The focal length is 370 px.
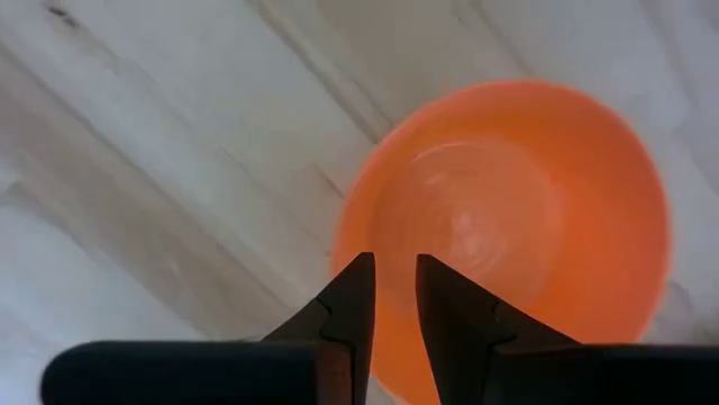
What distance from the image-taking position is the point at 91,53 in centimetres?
14.4

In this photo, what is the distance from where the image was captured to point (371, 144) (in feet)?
0.523

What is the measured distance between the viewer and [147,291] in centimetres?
15.7

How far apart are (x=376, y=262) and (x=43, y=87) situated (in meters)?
0.153

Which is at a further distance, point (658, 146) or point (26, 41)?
point (658, 146)

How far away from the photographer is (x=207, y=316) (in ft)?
0.529

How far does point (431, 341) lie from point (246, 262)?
9.9 cm

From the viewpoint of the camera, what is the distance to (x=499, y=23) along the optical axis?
6.24 inches

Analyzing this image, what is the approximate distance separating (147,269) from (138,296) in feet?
0.042

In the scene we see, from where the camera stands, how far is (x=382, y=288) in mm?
162

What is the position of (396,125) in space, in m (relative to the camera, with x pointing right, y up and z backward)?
(0.015, 0.035, -0.159)

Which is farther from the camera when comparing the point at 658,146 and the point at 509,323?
the point at 658,146

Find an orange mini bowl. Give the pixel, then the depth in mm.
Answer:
(506, 226), 161 mm

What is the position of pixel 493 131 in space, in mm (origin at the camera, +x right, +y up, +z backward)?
(53, 30, -147)

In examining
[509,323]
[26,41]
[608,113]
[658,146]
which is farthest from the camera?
[658,146]

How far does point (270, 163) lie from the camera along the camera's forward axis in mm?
156

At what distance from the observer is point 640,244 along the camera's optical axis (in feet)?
0.444
